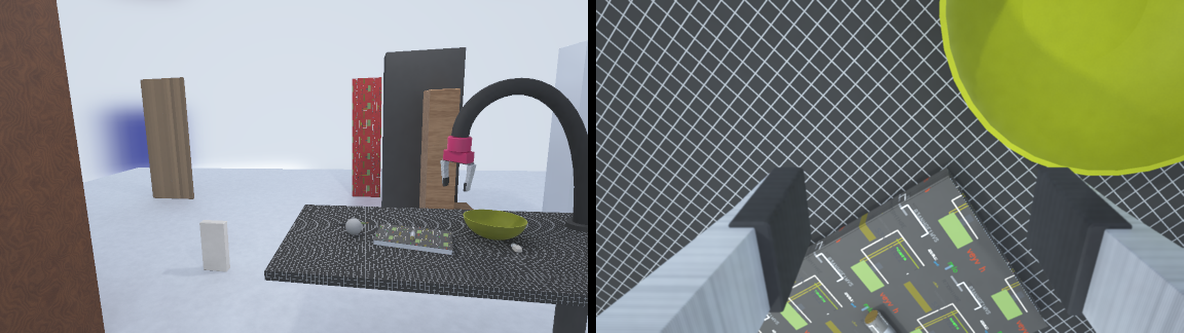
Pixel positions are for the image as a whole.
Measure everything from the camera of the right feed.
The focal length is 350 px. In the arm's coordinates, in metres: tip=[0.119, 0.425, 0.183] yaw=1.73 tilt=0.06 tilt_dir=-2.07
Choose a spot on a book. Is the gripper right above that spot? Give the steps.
Book: at (910, 272)
Spot straight below the gripper: (917, 103)
Error right in the picture ≈ -0.004 m
Error up in the picture ≈ -0.130 m
Picture right, in the arm's axes = (cos(yaw), sin(yaw)) = (cos(1.73), sin(1.73)) = (-0.159, 0.987)
Picture up, in the arm's axes = (-sin(yaw), cos(yaw)) = (-0.987, -0.159)
Move = error right × picture right + error up × picture up = -0.004 × (-0.159, 0.987) + (-0.130) × (-0.987, -0.159) = (0.129, 0.017) m
Target = tip + move = (0.119, 0.425) + (0.129, 0.017) = (0.248, 0.442) m
Distance to move = √(0.129² + 0.017²) = 0.130 m
Lined up (within 0.02 m)? 0.130 ≥ 0.02, so no
